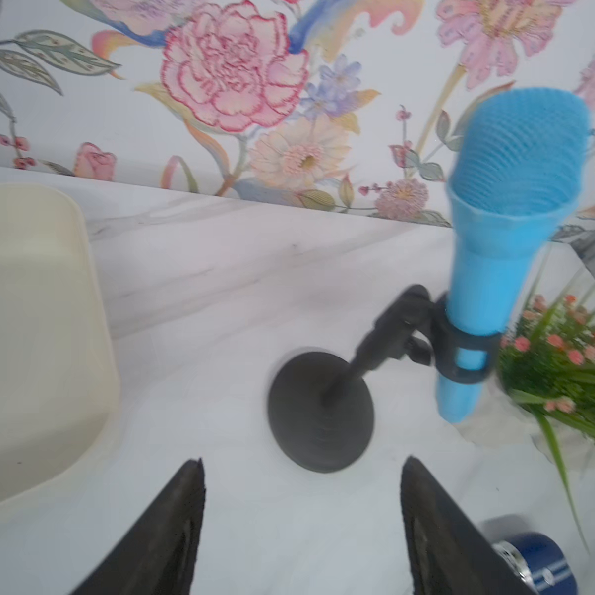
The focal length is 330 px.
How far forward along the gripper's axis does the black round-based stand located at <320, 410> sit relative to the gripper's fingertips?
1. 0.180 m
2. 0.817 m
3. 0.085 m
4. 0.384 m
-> 1.
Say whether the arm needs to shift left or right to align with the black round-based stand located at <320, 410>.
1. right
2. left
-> 1.
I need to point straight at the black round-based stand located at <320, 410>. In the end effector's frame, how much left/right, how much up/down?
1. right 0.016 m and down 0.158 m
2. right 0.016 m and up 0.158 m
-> 1.
